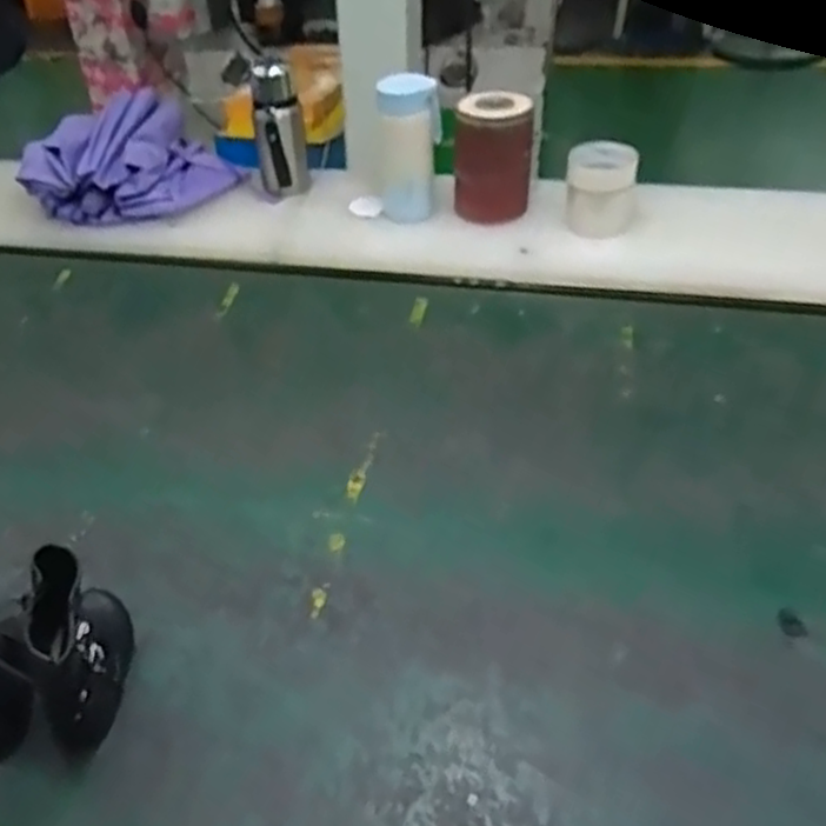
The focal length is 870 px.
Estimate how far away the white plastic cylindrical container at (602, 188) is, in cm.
115.5
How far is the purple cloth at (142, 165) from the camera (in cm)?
130.4
